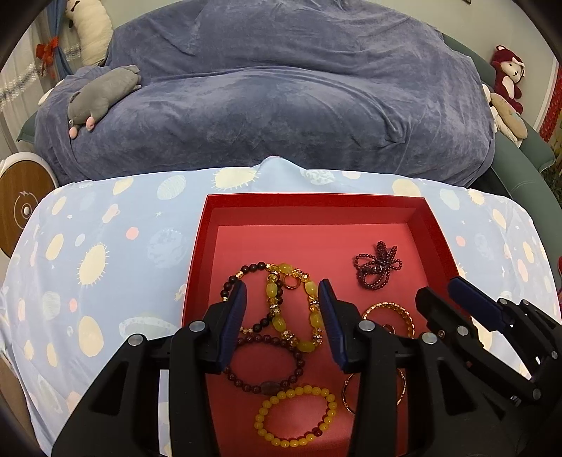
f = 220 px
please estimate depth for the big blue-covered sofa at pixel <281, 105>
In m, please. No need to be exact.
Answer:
I'd say 0.59m.
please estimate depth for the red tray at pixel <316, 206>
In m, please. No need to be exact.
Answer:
I'd say 0.22m.
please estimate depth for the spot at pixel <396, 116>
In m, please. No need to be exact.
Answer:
I'd say 0.60m.
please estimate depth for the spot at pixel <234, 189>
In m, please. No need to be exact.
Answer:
I'd say 0.27m.
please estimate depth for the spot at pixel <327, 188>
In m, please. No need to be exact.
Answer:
I'd say 0.27m.
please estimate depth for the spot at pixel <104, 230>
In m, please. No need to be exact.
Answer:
I'd say 0.23m.
